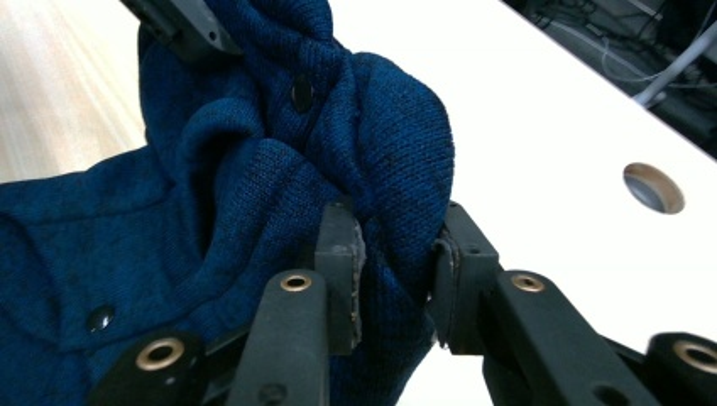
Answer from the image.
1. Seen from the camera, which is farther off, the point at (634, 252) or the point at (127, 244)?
The point at (634, 252)
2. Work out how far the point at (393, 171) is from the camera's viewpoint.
Around 8.7 cm
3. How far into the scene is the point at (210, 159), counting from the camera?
Around 13.6 cm
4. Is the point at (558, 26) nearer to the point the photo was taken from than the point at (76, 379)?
No
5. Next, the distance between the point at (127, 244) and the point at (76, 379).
Around 6.5 cm
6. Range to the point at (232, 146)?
Around 12.6 cm
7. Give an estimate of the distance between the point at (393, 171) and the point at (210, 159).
Around 8.1 cm
